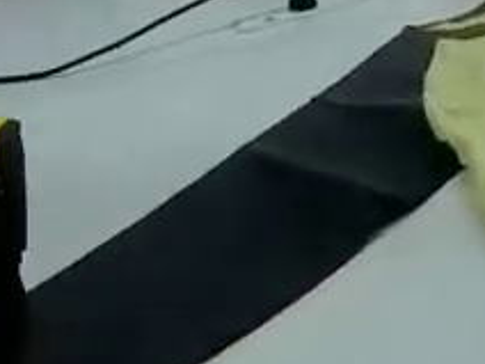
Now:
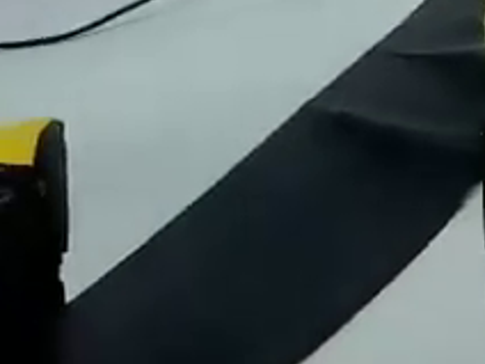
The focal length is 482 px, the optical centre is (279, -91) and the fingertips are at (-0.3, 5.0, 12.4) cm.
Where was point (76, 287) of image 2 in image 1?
[32, 284]
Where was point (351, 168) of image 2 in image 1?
[278, 207]
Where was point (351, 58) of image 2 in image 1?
[293, 106]
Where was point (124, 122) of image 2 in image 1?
[86, 153]
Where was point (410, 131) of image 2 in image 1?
[334, 177]
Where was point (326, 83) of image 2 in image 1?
[265, 128]
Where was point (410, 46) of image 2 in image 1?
[349, 97]
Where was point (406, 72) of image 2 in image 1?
[341, 121]
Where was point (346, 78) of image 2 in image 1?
[284, 125]
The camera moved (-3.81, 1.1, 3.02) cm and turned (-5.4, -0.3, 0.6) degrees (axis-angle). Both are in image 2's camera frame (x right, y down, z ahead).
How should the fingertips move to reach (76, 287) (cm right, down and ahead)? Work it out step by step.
In image 1: (32, 284)
Lens distortion: too large to triangulate
Depth ≈ 15.7 cm
Right of the camera ≈ -9.5 cm
Down from the camera ≈ 17.6 cm
Offset = (right, down, depth) - fingertips = (-9.5, 17.6, 15.7) - (-0.3, 5.0, 12.4) = (-9.2, 12.6, 3.3) cm
Would closing now pinch that exact spot? no
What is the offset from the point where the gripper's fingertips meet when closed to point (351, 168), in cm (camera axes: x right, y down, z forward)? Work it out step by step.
In image 1: (278, 207)
Lens distortion: too large to triangulate
Depth ≈ 22.7 cm
Right of the camera ≈ 3.8 cm
Down from the camera ≈ 13.7 cm
Offset = (right, down, depth) - fingertips = (3.8, 13.7, 22.7) - (-0.3, 5.0, 12.4) = (4.1, 8.7, 10.3) cm
Would closing now pinch that exact spot? no
